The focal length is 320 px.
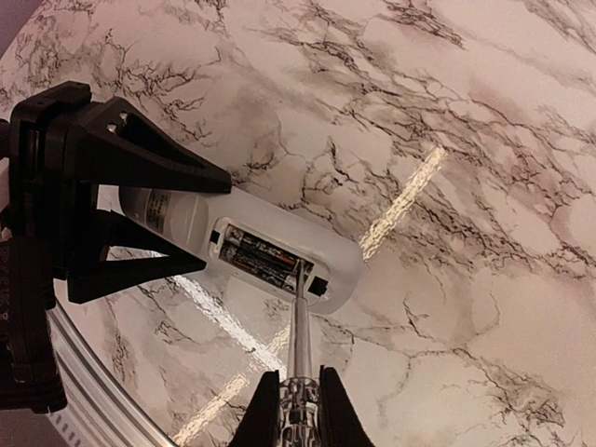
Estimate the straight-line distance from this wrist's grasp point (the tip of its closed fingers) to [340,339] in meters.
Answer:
0.10

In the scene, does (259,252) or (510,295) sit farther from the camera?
(510,295)

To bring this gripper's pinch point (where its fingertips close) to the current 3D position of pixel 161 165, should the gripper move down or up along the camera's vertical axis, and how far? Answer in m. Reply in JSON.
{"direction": "up", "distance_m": 0.075}

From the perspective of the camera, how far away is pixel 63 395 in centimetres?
6.8

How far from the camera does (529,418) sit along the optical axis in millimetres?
159

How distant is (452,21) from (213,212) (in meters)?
0.23

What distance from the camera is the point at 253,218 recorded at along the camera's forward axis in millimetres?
151

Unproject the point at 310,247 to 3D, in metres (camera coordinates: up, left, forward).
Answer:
(-0.012, -0.009, 0.148)

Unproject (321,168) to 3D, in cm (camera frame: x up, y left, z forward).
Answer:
(3.5, -2.0, 20.7)

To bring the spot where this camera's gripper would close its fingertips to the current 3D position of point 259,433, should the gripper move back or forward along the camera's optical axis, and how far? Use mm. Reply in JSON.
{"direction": "back", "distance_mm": 34}

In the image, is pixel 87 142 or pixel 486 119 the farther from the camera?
pixel 486 119

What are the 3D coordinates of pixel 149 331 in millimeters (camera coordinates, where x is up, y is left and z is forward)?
(-82, 106, 215)

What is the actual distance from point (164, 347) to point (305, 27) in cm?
26.7

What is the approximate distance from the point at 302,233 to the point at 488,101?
17.0 centimetres

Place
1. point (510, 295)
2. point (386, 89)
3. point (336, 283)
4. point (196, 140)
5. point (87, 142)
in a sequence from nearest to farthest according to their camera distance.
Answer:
point (87, 142), point (336, 283), point (510, 295), point (386, 89), point (196, 140)

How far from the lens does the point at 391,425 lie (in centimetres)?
17.9

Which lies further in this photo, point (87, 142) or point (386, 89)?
point (386, 89)

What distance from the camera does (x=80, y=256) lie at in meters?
0.14

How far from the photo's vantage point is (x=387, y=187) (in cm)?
19.8

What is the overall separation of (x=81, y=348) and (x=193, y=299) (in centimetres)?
13.0

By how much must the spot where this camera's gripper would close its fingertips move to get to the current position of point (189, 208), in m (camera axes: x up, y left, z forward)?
(0.058, 0.052, 0.059)

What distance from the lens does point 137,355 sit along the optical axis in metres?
0.21

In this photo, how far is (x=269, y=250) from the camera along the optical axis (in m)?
0.15

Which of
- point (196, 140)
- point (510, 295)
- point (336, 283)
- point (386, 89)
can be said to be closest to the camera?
point (336, 283)

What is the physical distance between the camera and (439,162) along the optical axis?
194 millimetres

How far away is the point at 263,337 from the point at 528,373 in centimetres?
19.1

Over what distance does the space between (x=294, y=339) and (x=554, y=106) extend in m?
0.25
